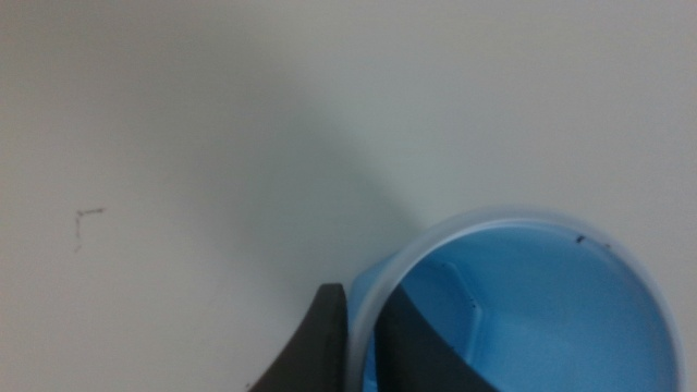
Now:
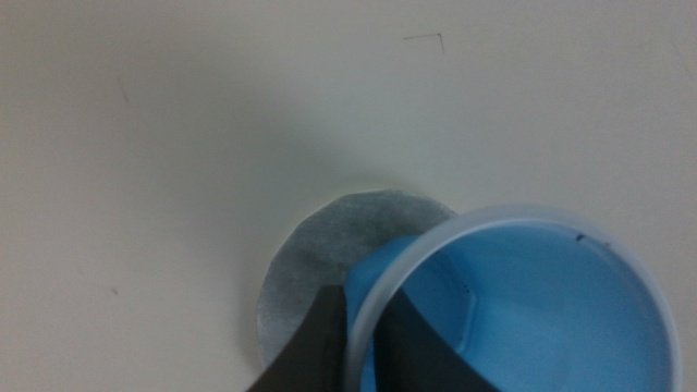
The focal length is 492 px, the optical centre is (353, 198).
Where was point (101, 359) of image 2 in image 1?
out of view
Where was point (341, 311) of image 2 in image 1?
on the gripper
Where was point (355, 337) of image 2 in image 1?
on the gripper
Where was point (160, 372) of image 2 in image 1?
out of view
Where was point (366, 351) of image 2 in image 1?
on the gripper
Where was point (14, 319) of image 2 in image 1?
out of view
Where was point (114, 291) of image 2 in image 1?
out of view
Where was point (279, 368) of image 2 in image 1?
on the gripper
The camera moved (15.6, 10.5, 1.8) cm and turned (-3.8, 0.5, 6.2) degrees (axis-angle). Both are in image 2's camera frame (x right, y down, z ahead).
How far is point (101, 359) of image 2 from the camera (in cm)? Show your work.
Match in image 1: out of view, so can't triangulate
Depth by eye ≈ 16.0 cm
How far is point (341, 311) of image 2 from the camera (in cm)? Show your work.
Match in image 1: it moves with the camera, so can't triangulate
Depth by eye ≈ 10.2 cm
